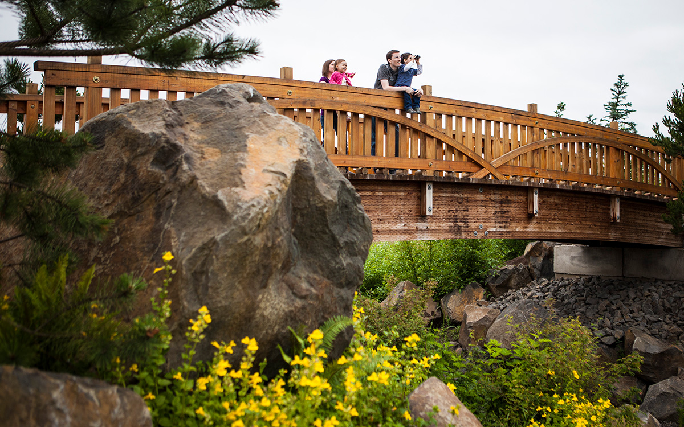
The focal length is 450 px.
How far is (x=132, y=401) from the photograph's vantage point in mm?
1991

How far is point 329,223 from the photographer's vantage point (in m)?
3.53

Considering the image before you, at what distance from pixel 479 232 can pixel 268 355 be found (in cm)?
526

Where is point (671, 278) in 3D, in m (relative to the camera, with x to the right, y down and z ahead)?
(7.71, 1.51, 10.59)

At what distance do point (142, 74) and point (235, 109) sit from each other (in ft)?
7.41

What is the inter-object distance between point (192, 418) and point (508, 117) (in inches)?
265

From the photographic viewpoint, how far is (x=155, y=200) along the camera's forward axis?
9.89 ft

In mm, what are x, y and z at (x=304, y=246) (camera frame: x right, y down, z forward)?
(-290, 255, 3465)

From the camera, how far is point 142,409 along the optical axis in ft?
6.61

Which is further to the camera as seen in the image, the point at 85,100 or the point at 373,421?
the point at 85,100

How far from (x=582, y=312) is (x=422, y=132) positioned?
6.84 meters

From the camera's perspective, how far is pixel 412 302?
625 centimetres

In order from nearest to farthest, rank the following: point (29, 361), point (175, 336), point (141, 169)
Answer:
point (29, 361) → point (175, 336) → point (141, 169)

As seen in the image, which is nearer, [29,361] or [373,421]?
[29,361]

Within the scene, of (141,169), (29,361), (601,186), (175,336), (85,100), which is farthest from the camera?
(601,186)

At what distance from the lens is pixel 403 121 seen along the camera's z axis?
652 cm

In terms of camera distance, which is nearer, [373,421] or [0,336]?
[0,336]

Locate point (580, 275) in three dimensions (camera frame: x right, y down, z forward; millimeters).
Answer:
(6476, 1679, 12289)

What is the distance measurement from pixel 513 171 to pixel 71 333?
6.95 meters

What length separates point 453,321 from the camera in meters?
11.8

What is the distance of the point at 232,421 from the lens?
2.41 meters

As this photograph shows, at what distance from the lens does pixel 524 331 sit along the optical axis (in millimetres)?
7172

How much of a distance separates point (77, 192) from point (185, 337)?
1.30m
